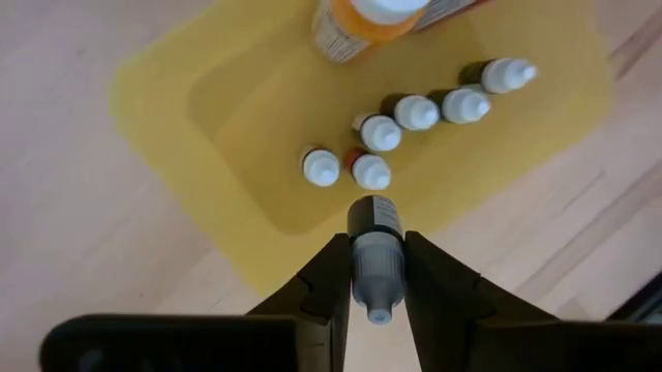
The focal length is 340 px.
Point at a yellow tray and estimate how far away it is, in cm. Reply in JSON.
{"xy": [197, 114], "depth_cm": 19.4}
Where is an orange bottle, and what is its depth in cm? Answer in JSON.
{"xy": [361, 21], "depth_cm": 12.5}
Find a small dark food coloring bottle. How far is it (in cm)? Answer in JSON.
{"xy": [374, 248], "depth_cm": 9.0}
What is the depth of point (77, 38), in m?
0.172
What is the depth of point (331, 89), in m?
0.208
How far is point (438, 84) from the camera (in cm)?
22.3
